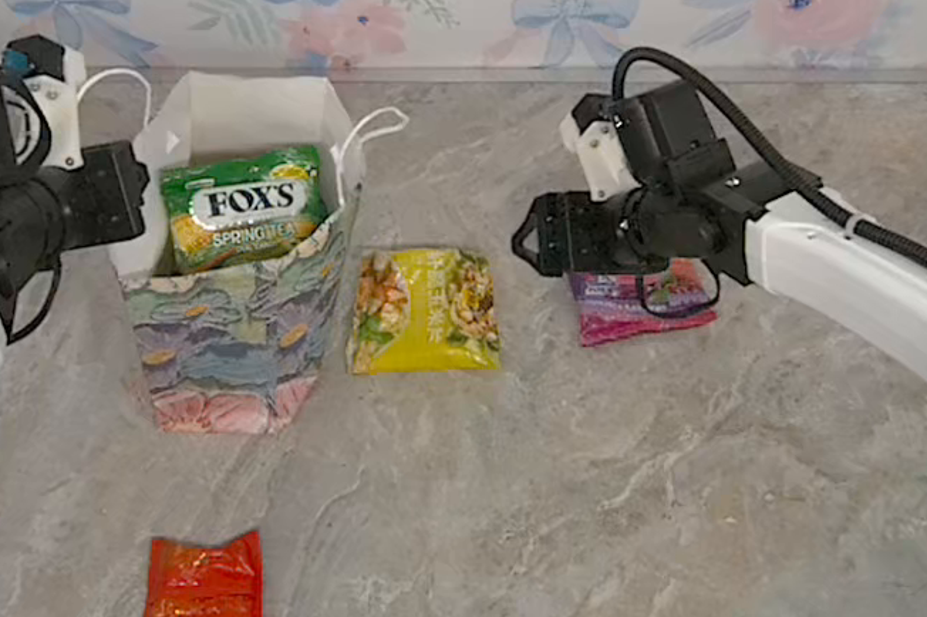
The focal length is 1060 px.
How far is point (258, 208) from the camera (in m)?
0.869
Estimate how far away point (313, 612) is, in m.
0.854
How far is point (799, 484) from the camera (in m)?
0.922
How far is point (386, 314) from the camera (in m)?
1.003
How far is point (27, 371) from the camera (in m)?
0.990
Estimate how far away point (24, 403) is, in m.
0.967
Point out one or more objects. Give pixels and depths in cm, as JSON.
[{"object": "small red snack packet", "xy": [191, 590], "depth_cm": 84.7}]
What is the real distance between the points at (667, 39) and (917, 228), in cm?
34.3
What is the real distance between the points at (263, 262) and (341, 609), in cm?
30.7
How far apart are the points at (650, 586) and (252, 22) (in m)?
0.731
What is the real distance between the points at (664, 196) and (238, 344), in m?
0.353
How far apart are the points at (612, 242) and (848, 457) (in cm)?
32.5
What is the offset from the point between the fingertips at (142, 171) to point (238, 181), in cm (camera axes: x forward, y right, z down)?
5.0, 6.5, 0.7
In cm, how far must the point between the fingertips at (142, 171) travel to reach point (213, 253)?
8.6
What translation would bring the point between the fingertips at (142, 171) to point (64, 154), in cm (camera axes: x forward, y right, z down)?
-10.4, -2.5, -1.0
